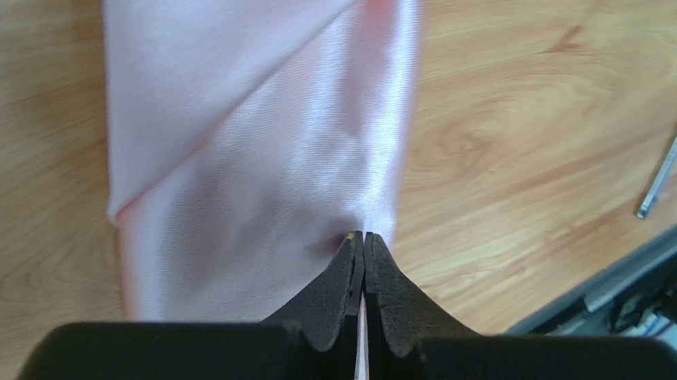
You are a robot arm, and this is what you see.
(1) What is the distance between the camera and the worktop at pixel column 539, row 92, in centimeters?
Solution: The range from the camera to the worktop at pixel column 539, row 92 is 20.3 centimeters.
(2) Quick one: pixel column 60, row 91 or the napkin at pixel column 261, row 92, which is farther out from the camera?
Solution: Between the napkin at pixel column 261, row 92 and pixel column 60, row 91, the more distant from the lens is the napkin at pixel column 261, row 92.
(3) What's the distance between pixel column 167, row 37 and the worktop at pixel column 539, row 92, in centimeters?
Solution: distance from pixel column 167, row 37 to the worktop at pixel column 539, row 92 is roughly 16.4 centimeters
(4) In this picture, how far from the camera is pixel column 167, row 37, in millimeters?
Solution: The range from the camera to pixel column 167, row 37 is 114 millimeters.
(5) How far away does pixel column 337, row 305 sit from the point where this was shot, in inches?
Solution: The depth of pixel column 337, row 305 is 3.4 inches.
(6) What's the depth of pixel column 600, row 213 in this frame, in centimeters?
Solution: From where the picture was taken, pixel column 600, row 213 is about 30.0 centimeters away.
